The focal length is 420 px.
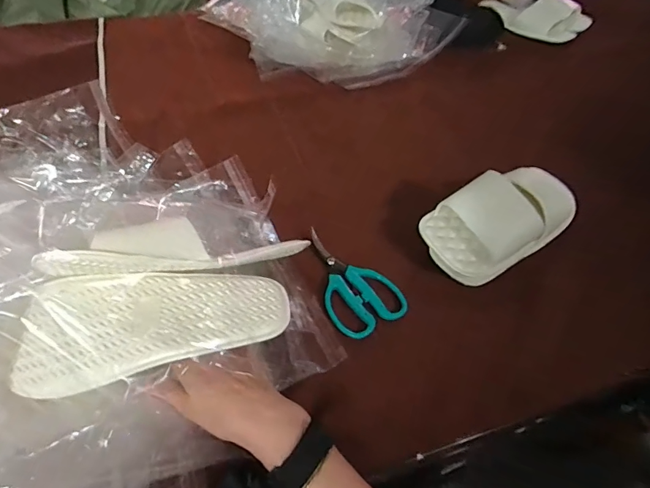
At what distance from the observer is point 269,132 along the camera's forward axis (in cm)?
68.2

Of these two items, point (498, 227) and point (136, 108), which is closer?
point (498, 227)

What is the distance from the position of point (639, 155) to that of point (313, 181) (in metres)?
0.54

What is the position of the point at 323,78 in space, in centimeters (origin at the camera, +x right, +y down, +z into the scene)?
(-0.4, -31.0, 79.0)

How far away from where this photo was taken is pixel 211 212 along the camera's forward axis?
0.51m

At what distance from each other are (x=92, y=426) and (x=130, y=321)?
9.3 centimetres

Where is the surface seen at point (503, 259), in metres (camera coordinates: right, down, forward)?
(0.213, 0.018, 0.521)

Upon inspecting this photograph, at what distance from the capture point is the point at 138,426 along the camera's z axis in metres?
0.36

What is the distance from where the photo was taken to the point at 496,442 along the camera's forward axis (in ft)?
3.22

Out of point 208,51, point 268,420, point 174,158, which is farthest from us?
point 208,51

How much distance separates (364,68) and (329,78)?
68 millimetres

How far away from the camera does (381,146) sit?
0.69m

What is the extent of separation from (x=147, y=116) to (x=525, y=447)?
3.145ft

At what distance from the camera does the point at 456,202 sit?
1.729 ft

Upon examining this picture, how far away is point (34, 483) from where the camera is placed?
12.65 inches

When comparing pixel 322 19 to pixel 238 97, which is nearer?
pixel 238 97

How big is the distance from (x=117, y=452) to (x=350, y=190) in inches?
17.33

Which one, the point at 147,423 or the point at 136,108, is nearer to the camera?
the point at 147,423

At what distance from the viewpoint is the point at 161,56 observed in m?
0.78

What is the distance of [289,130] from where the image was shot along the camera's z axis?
69.5 centimetres

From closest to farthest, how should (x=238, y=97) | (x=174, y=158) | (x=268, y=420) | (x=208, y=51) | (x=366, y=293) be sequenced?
(x=268, y=420)
(x=366, y=293)
(x=174, y=158)
(x=238, y=97)
(x=208, y=51)

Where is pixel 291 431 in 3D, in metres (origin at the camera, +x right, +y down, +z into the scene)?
(-0.027, 0.148, 0.331)

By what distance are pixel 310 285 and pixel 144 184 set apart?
0.26m
